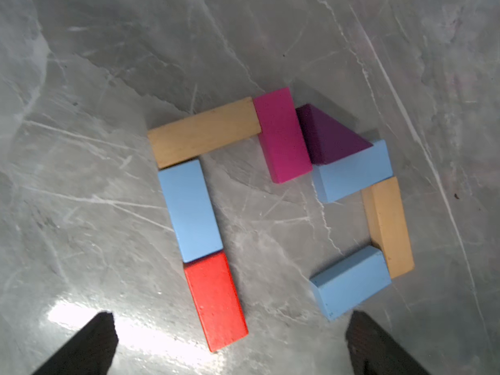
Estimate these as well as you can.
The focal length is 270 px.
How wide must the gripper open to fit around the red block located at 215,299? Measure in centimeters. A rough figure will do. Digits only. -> 3
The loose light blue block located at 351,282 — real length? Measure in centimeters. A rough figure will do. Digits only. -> 6
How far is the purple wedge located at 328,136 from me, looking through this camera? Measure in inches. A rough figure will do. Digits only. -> 7
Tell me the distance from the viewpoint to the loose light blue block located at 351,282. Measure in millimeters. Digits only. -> 213
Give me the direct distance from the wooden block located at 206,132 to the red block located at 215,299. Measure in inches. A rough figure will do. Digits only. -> 4
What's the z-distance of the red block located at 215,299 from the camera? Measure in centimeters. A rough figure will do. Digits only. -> 19
